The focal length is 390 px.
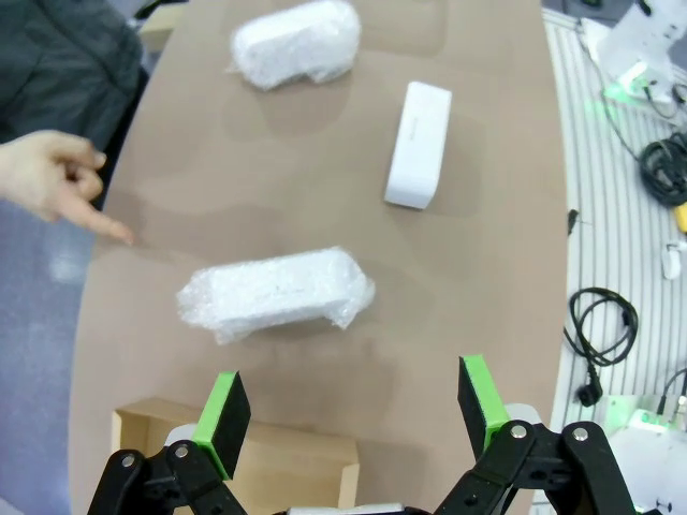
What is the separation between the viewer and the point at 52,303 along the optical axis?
1334 millimetres

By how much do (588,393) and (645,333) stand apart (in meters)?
0.184

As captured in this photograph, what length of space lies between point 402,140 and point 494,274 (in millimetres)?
186

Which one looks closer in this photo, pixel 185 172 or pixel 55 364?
pixel 185 172

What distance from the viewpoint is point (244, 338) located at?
16.26 inches

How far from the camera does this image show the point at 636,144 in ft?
2.028

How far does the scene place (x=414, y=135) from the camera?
1.260ft

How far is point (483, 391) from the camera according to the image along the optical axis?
112 mm

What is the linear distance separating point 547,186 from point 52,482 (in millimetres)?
2050

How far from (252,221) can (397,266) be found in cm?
17.3

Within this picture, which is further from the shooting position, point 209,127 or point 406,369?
point 209,127

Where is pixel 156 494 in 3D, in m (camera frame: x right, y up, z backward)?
(-0.053, -0.065, -0.087)

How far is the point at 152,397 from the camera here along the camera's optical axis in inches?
15.64

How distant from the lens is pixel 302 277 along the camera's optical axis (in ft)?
1.143

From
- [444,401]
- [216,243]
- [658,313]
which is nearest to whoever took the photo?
[444,401]

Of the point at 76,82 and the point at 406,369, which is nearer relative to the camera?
the point at 406,369

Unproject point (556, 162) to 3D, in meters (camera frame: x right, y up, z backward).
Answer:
(0.281, 0.135, -0.460)

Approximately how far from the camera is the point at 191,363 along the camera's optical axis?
40.8 cm

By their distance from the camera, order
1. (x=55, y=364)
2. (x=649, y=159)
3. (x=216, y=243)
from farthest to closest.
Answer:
(x=55, y=364), (x=649, y=159), (x=216, y=243)

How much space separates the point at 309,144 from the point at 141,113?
0.252 meters

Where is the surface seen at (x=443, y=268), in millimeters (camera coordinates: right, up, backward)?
(110, -6, -431)

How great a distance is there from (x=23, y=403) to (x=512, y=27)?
2147mm

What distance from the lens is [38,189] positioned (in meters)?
0.254
